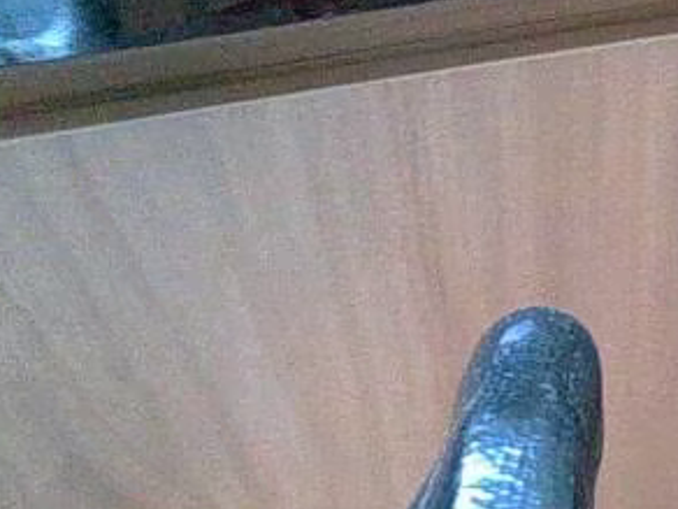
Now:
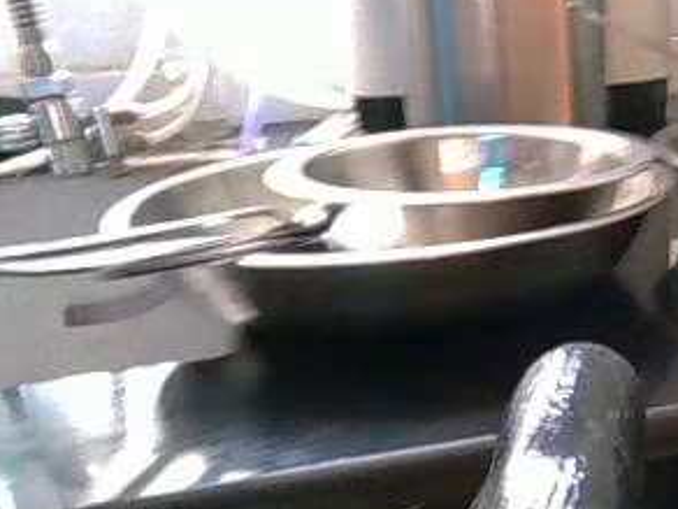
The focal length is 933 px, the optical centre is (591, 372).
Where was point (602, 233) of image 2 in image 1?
out of view
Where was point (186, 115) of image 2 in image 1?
out of view
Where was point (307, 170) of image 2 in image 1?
out of view
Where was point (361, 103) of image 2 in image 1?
out of view
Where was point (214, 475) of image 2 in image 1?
out of view
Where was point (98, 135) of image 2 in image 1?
out of view
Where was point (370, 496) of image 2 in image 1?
out of view
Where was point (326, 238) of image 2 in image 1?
out of view
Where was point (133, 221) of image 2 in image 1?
out of view
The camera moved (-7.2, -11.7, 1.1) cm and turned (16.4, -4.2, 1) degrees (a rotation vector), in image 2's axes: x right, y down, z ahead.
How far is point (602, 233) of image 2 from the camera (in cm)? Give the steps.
Same point in image 1: out of view, so can't triangulate
Estimated depth ≈ 28.0 cm
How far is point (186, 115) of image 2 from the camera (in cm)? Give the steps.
Same point in image 1: out of view, so can't triangulate
Estimated depth ≈ 55.1 cm
